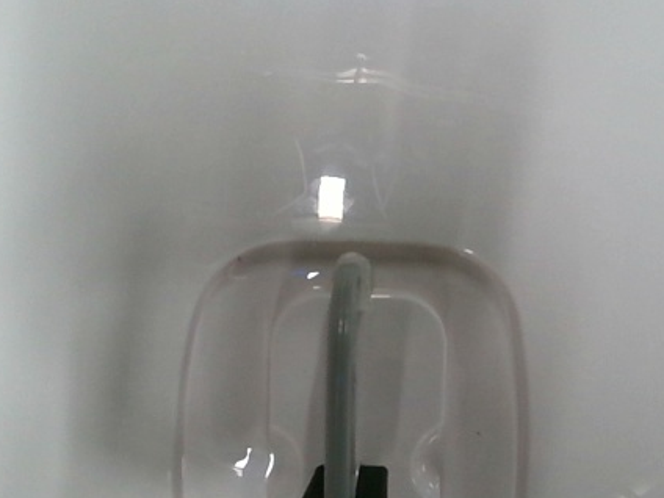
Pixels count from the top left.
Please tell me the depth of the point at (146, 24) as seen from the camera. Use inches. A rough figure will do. 7
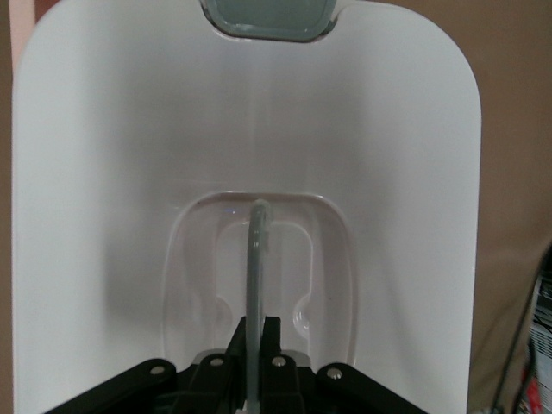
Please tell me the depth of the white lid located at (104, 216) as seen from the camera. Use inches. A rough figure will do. 7
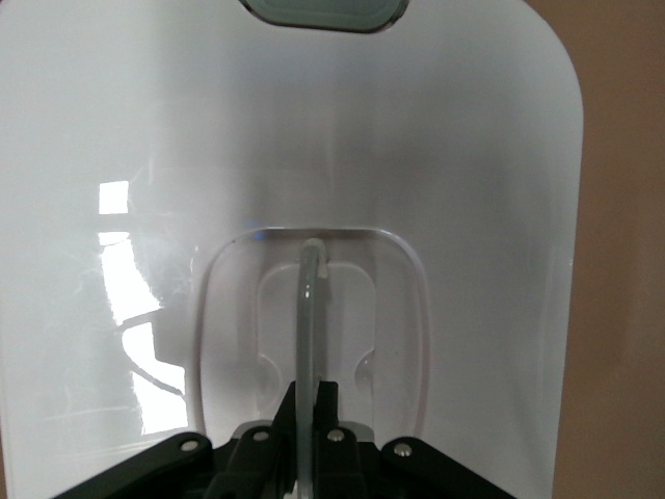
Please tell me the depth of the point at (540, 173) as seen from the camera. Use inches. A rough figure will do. 7
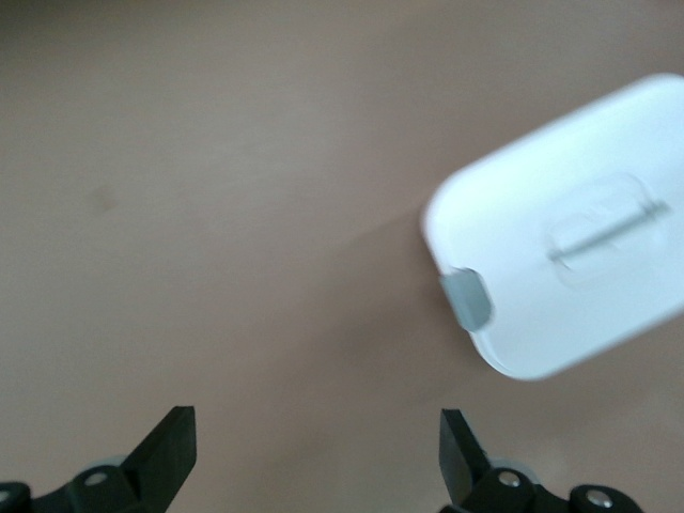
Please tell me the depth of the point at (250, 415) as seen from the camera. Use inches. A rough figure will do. 22
